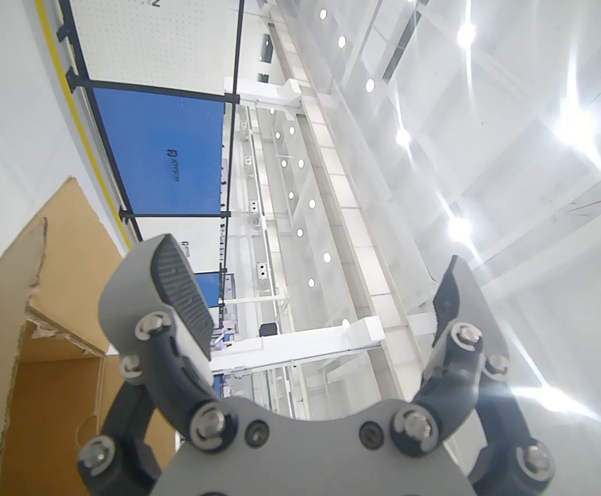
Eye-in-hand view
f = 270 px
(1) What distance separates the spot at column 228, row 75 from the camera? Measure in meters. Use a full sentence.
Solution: Along the camera's viewing axis, the spot at column 228, row 75 is 2.03 meters out.
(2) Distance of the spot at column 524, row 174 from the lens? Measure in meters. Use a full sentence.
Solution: The distance from the camera to the spot at column 524, row 174 is 3.34 meters.
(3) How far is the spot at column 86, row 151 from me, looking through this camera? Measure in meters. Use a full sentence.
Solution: The spot at column 86, row 151 has a depth from the camera of 2.11 meters.
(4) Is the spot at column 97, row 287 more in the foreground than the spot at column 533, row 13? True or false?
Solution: true
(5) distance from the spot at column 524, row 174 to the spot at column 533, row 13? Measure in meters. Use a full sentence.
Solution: The direct distance between the spot at column 524, row 174 and the spot at column 533, row 13 works out to 1.98 meters.
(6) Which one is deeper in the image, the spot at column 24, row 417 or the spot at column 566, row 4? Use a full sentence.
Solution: Comparing the spot at column 566, row 4 with the spot at column 24, row 417, the object at greater depth is the spot at column 566, row 4.
